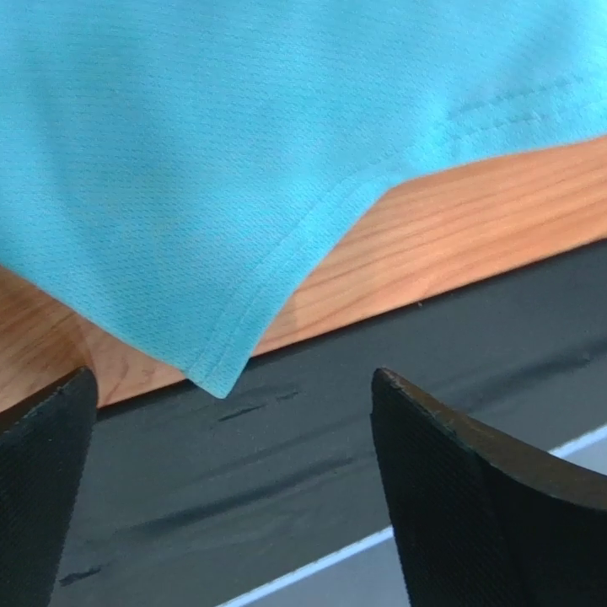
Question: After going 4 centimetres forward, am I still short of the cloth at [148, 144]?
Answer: no

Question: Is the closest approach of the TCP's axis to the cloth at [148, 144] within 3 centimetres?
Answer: no

